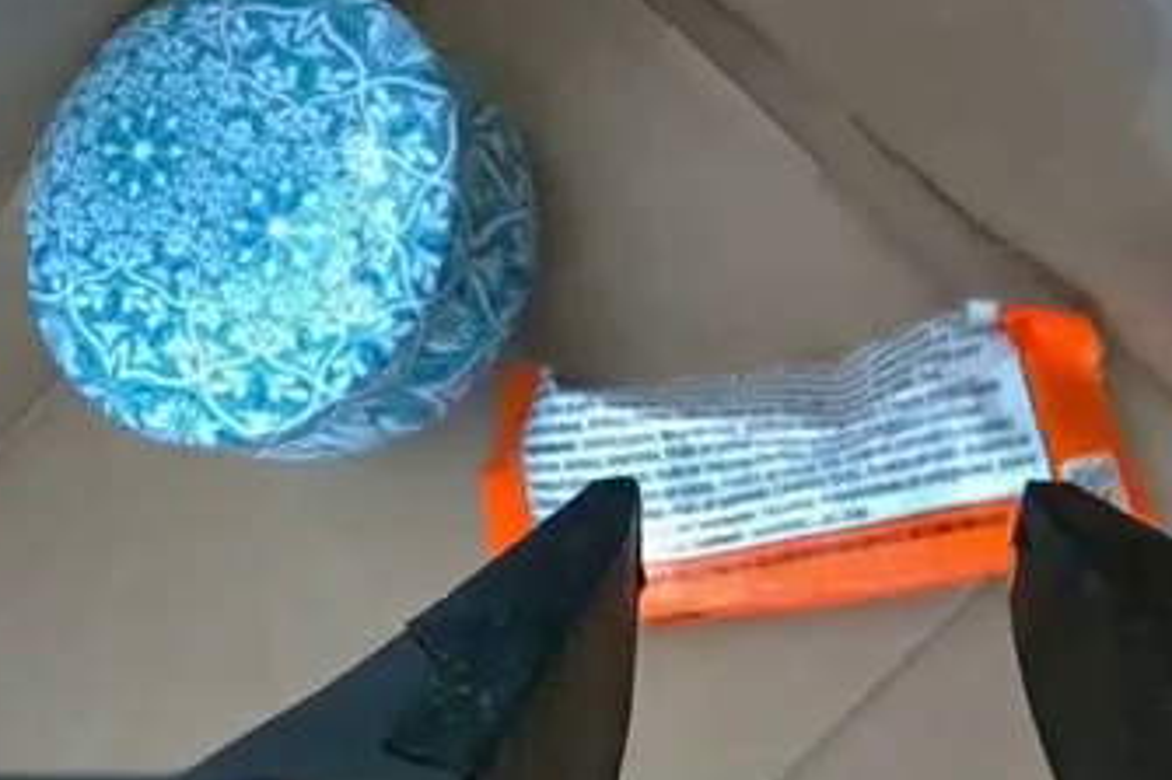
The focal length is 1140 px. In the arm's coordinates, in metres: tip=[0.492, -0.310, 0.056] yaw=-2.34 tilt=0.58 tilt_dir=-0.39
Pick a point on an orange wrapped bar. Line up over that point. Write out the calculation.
Orange wrapped bar: at (813, 459)
Going straight down, the gripper lands at: (866, 529)
Offset right in the picture ≈ -0.006 m
Offset up in the picture ≈ 0.009 m
Picture right, in the arm's axes = (cos(yaw), sin(yaw)) = (cos(-2.34), sin(-2.34)) = (-0.696, -0.718)
Picture up, in the arm's axes = (-sin(yaw), cos(yaw)) = (0.718, -0.696)
Move = offset right × picture right + offset up × picture up = -0.006 × (-0.696, -0.718) + 0.009 × (0.718, -0.696) = (0.011, -0.002) m
Target = tip + move = (0.492, -0.310) + (0.011, -0.002) = (0.503, -0.312) m
Length of the move = √(0.011² + (-0.002)²) = 0.011 m
Lined up before moving (within 0.02 m)? 0.011 < 0.02, so yes
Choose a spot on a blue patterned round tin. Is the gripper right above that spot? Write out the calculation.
Blue patterned round tin: at (274, 211)
Going straight down, the gripper lands at: (866, 529)
Offset right in the picture ≈ -0.064 m
Offset up in the picture ≈ 0.036 m
Picture right, in the arm's axes = (cos(yaw), sin(yaw)) = (cos(-2.34), sin(-2.34)) = (-0.696, -0.718)
Picture up, in the arm's axes = (-sin(yaw), cos(yaw)) = (0.718, -0.696)
Move = offset right × picture right + offset up × picture up = -0.064 × (-0.696, -0.718) + 0.036 × (0.718, -0.696) = (0.070, 0.021) m
Target = tip + move = (0.492, -0.310) + (0.070, 0.021) = (0.562, -0.289) m
Length of the move = √(0.070² + 0.021²) = 0.073 m
Lined up (within 0.02 m)? 0.073 ≥ 0.02, so no
